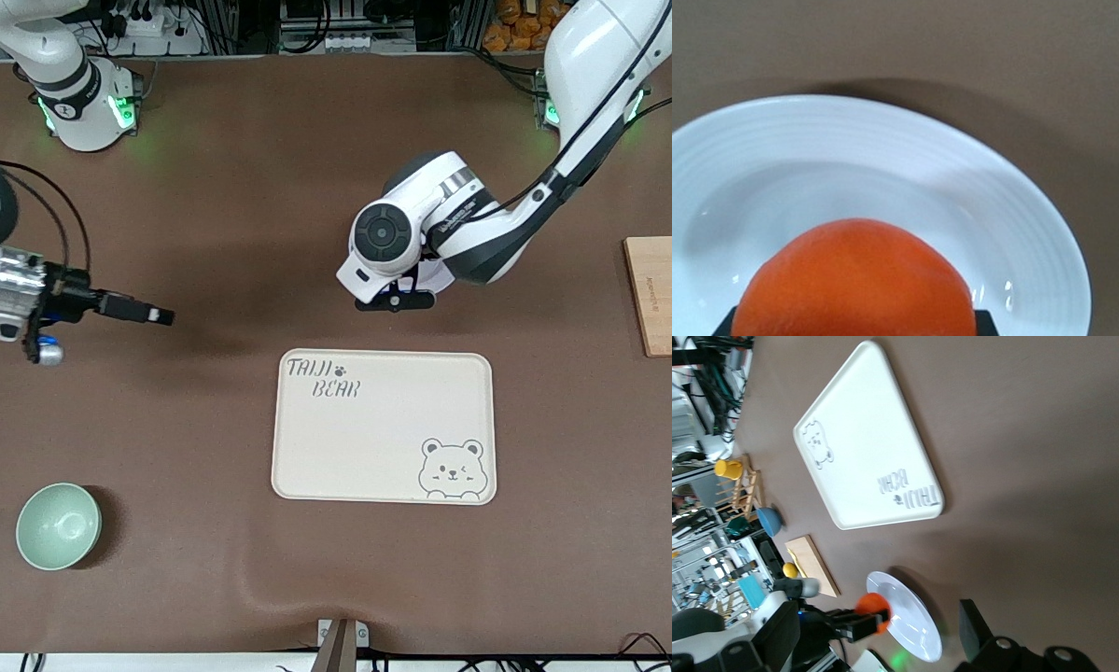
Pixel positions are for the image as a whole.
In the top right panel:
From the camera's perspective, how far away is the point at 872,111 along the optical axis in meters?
0.178

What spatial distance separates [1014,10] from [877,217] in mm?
103

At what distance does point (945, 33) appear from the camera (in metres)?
0.183

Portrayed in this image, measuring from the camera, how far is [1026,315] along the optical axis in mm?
223

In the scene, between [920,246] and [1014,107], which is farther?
[1014,107]

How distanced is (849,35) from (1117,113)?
109 mm

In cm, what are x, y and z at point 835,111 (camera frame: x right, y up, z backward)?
(-2.2, 2.1, -18.1)

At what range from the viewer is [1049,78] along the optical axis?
0.187m

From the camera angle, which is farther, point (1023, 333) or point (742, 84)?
point (1023, 333)

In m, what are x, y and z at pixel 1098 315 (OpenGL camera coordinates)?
(0.103, -0.074, -0.246)

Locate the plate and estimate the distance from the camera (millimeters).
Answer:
[862,138], 186 millimeters

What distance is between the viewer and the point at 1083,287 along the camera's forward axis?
20.4 centimetres

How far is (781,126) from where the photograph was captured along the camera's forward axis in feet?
0.621

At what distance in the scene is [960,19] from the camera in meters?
0.180

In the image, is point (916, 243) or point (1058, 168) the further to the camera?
point (1058, 168)

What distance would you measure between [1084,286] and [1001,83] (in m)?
0.092

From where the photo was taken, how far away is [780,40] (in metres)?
0.195

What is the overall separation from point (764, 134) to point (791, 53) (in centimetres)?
3.5
